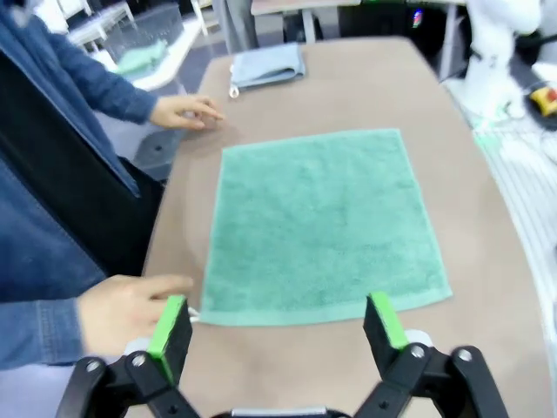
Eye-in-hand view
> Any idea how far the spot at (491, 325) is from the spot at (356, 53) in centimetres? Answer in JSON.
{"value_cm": 72.3}
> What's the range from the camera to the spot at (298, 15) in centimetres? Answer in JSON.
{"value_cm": 161.6}
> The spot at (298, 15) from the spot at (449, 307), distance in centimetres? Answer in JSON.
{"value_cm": 181.5}
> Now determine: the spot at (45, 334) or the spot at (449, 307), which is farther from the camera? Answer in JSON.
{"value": "spot at (449, 307)"}
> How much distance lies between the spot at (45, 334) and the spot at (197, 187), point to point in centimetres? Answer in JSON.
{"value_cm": 37.4}
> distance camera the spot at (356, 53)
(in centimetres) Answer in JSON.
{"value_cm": 75.7}
